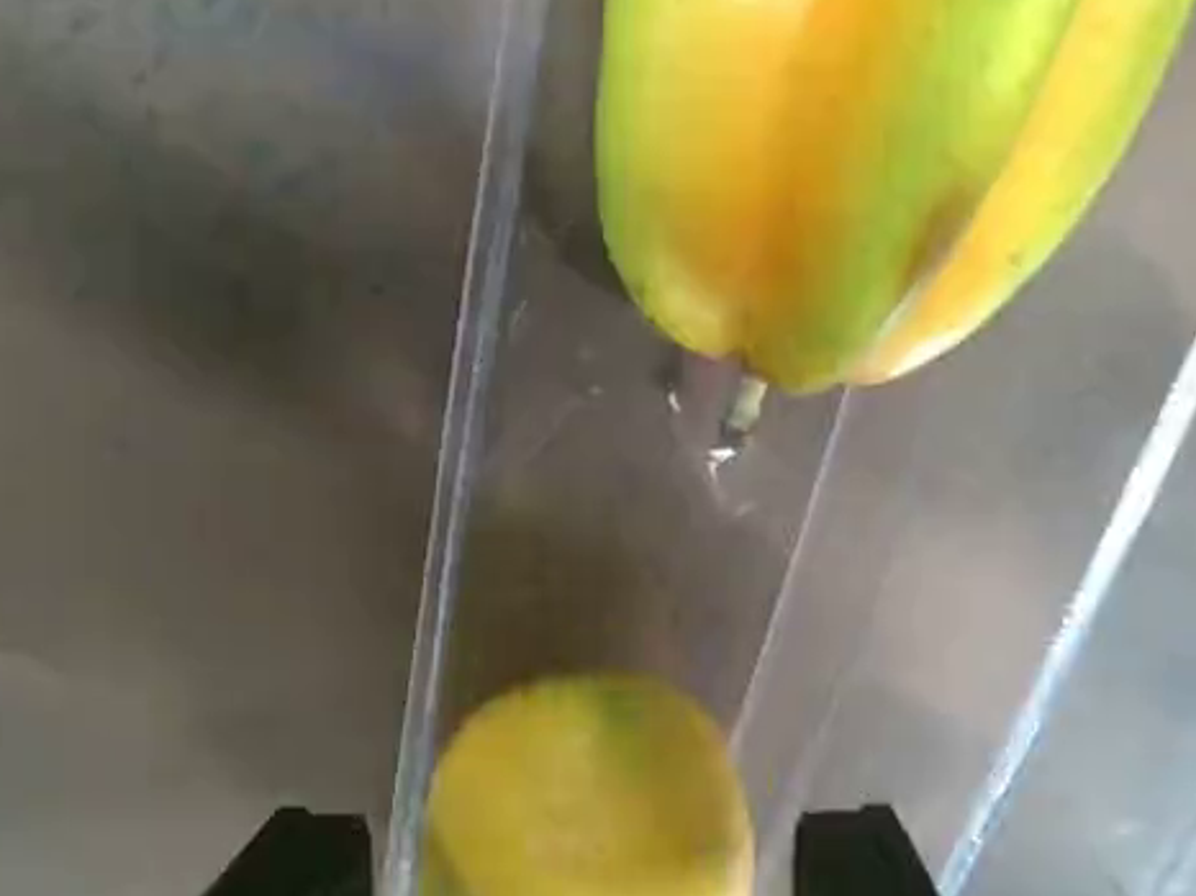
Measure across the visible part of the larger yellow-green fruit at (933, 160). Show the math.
True span ≈ 6.8 cm
Endpoints: (596, 160), (1120, 160)
Span in pixels = 1120 - 596 = 524 px
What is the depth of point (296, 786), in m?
0.20
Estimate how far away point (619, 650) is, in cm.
20.6
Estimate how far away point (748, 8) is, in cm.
10.4
